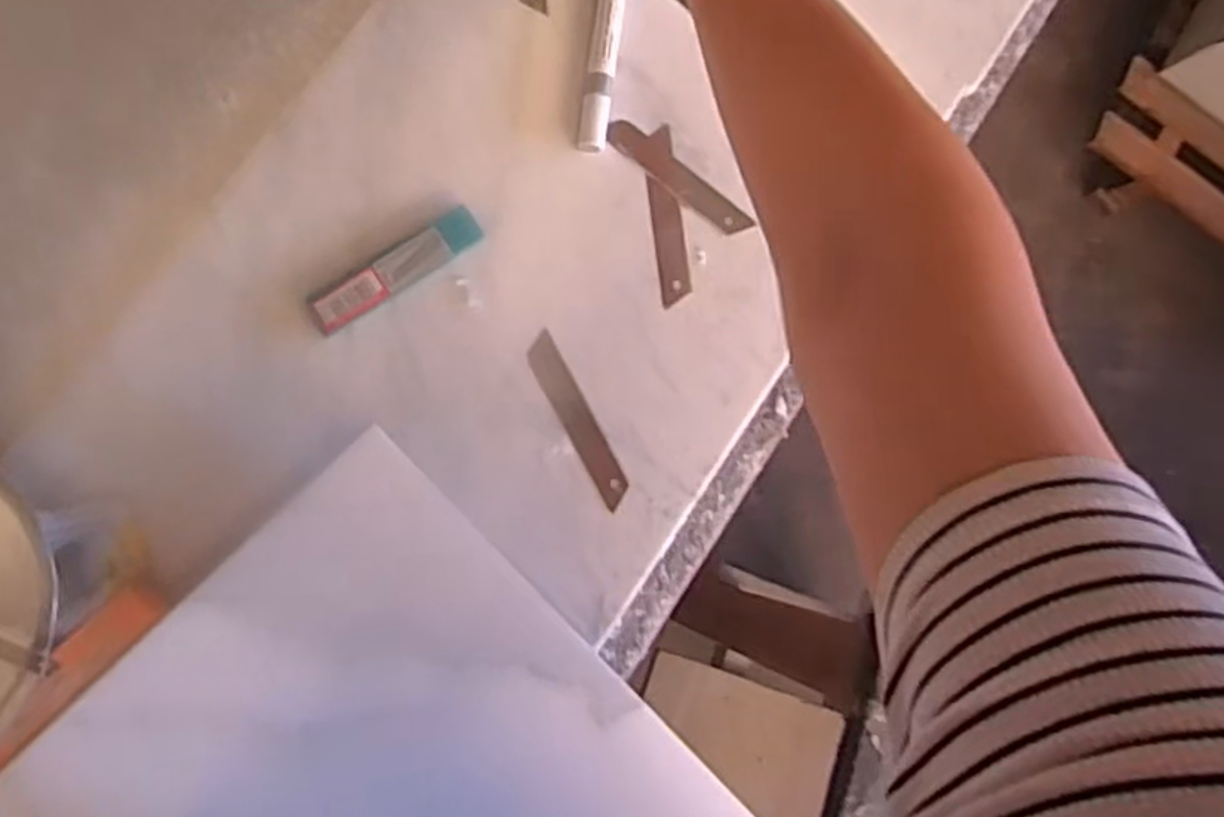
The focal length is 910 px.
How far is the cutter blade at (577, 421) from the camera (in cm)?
49.0
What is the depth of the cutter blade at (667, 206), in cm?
50.9
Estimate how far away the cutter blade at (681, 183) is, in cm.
51.1
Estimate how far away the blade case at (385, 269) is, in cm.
47.8
